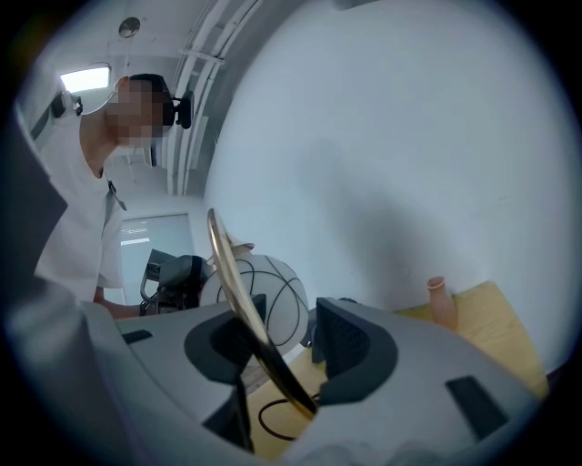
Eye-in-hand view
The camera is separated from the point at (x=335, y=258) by 0.508 meters.
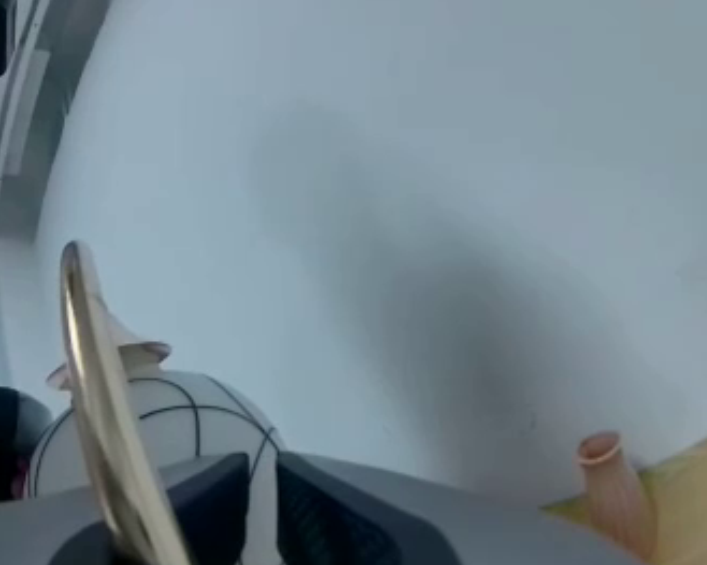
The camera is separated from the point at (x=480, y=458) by 0.404 meters.
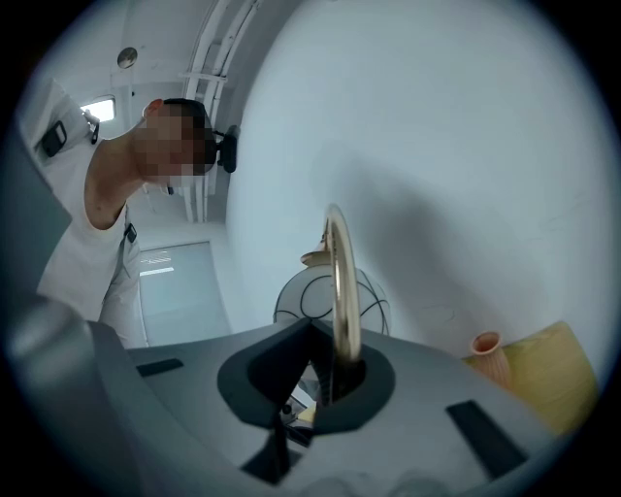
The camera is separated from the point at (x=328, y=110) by 0.369 meters.
